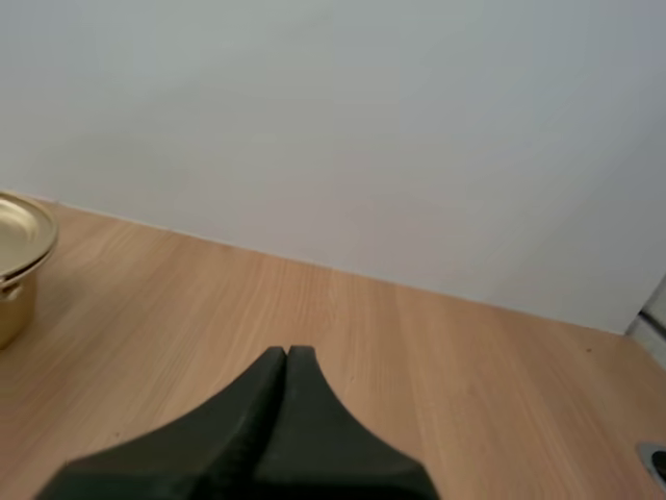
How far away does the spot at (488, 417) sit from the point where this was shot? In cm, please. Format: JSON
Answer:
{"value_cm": 34.6}
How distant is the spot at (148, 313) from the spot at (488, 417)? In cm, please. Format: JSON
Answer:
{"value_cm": 31.1}
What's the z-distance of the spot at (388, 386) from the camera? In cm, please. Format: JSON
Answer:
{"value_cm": 34.9}
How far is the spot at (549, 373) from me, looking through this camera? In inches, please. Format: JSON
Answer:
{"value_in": 16.7}
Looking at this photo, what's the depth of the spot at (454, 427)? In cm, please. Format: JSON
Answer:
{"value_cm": 32.5}
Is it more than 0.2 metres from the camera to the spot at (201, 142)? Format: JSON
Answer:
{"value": true}
